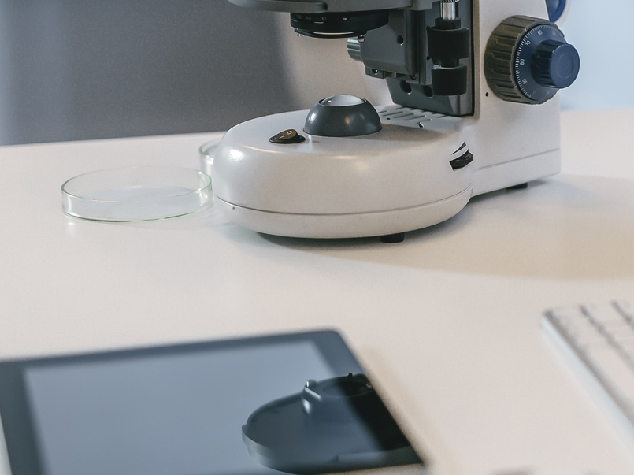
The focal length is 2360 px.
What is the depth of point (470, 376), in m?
1.297
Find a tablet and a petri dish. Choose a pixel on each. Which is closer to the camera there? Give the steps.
Tablet: pixel (198, 424), depth: about 122.7 cm
Petri dish: pixel (136, 193), depth: about 158.8 cm
Depths: 122.7 < 158.8
Answer: tablet
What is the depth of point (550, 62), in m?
1.600
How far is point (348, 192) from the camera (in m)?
1.487
